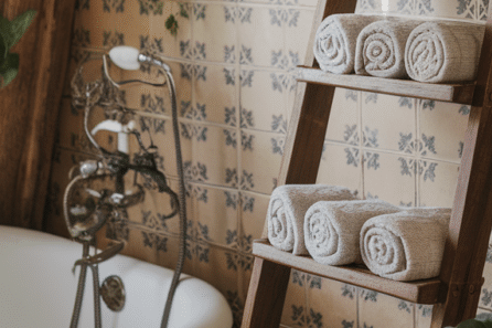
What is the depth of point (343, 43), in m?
1.715
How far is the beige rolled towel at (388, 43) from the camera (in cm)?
164.0
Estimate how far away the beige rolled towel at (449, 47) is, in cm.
157.2
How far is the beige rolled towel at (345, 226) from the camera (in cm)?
165.2
